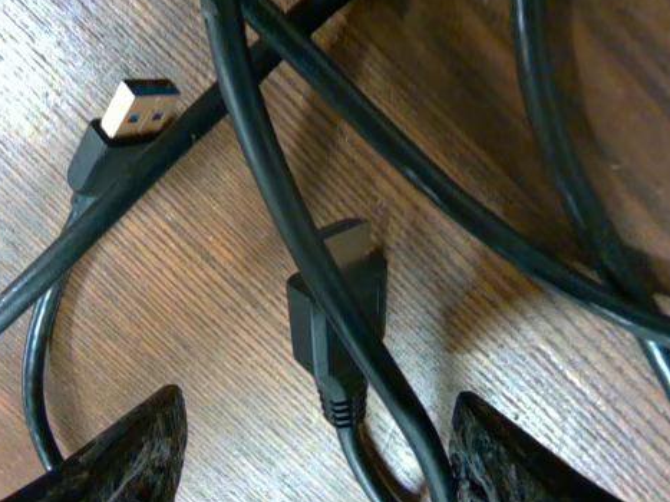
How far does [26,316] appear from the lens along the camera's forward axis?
13.7 cm

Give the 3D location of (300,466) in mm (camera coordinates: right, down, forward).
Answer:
(-10, 61, 132)

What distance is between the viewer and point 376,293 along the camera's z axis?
10.1 cm

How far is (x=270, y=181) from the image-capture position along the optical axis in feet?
0.238

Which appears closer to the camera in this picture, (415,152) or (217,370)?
(415,152)

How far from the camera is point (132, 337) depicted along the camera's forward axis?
0.428 ft

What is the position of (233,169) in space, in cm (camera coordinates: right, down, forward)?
(-2.3, -1.9, 10.6)

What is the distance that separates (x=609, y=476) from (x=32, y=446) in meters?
0.177

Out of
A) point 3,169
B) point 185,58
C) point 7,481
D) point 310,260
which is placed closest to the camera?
point 310,260

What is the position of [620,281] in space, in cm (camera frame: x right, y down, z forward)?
(5.5, 0.6, 9.2)

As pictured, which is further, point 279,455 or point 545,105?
point 279,455

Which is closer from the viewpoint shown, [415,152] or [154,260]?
[415,152]

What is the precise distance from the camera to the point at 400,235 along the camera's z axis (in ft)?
0.335

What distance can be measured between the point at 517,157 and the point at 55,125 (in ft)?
0.353

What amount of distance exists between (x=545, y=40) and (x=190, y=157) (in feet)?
0.251

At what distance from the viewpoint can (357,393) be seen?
0.101 metres

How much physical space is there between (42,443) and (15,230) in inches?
2.65

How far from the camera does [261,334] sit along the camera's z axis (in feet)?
0.392

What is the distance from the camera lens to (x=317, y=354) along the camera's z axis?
94 mm

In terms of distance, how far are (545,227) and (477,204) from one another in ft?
0.054

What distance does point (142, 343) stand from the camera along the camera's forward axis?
0.130m

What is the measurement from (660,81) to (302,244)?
6.9cm

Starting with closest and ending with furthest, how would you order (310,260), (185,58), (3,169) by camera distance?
(310,260) < (185,58) < (3,169)
